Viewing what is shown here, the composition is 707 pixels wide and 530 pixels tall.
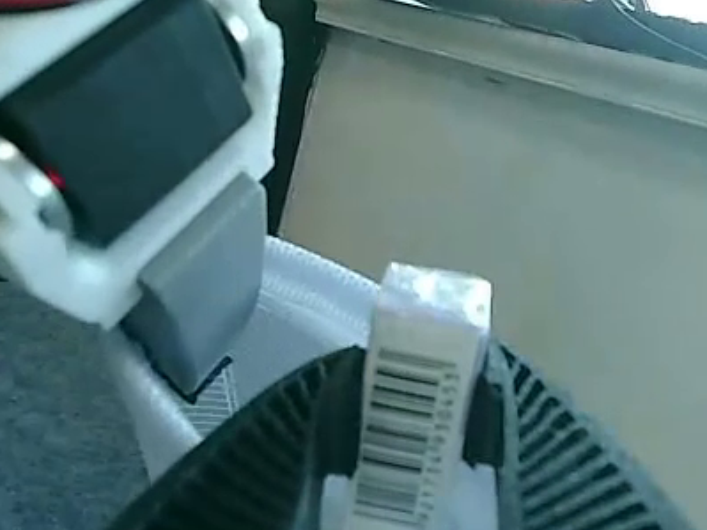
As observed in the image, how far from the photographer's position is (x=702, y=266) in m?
0.43

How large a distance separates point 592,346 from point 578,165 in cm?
11.3

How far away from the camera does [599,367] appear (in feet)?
1.58

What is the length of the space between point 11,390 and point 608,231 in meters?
0.35

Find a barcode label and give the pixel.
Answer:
(429, 319)

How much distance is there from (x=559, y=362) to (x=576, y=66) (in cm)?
18.7

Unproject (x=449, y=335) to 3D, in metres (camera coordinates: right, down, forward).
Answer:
(0.015, 0.011, 0.121)

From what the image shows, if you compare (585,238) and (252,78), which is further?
(585,238)

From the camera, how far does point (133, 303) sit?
137 mm

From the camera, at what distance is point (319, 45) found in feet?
2.17

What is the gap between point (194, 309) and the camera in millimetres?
144

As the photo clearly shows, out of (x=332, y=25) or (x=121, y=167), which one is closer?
(x=121, y=167)

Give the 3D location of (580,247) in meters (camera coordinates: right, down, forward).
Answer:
(0.142, -0.011, 0.488)

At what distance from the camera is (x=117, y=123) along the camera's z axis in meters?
0.12

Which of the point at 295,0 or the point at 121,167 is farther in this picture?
the point at 295,0

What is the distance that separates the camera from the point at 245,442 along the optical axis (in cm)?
10.3

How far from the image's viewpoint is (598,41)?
0.44 metres

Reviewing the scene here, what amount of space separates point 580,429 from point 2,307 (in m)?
0.52
